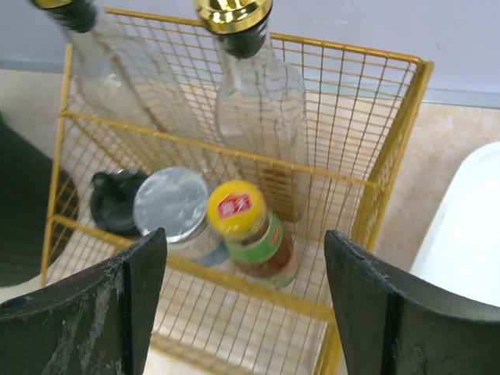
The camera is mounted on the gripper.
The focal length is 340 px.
Getting the yellow-capped bottle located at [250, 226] to the round silvery cap located at [172, 194] means moving it which way on screen, right or left?
A: left B: right
A
Compared with the black knobbed lid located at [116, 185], is the yellow-capped bottle further right or left in the photo?
A: right B: left
A
